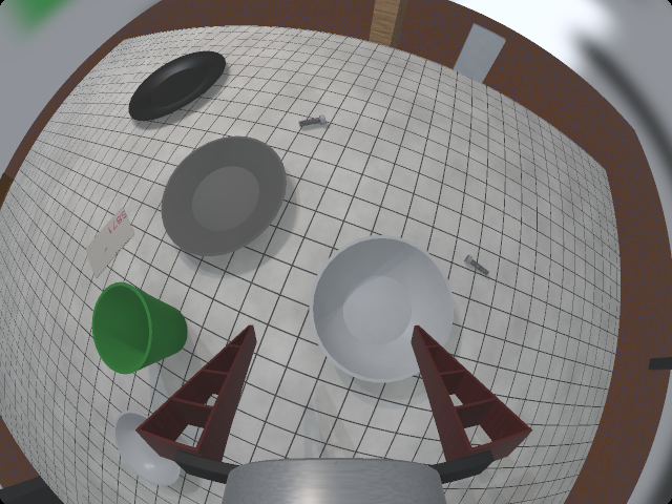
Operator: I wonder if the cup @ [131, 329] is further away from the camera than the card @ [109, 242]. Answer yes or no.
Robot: no
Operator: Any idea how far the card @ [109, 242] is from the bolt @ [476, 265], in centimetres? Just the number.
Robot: 43.8
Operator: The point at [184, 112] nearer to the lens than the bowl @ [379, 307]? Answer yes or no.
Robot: no
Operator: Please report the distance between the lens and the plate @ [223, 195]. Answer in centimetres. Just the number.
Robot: 26.0
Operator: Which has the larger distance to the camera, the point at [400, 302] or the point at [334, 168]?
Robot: point at [334, 168]
